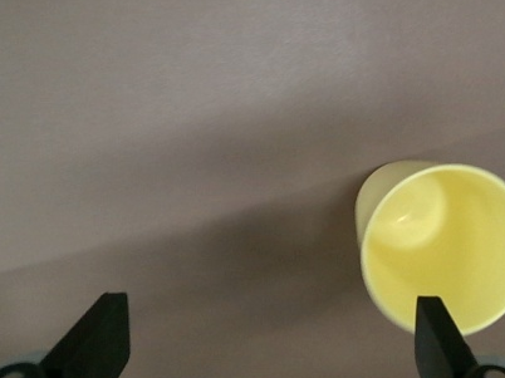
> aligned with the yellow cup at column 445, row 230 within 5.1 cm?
No.
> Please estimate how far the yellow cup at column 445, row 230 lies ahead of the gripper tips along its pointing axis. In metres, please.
0.118 m.
